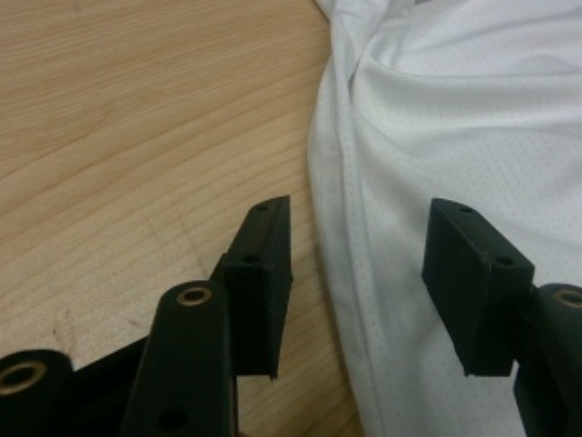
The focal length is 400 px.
Pixel <513, 91> and pixel <381, 212>: which one is nearer to the camera?
Answer:
pixel <381, 212>
For pixel <44, 248> and pixel <408, 352>, whose distance to the camera is larger?
Answer:
pixel <44, 248>
Range to pixel <355, 315>?
Answer:
10.1 centimetres
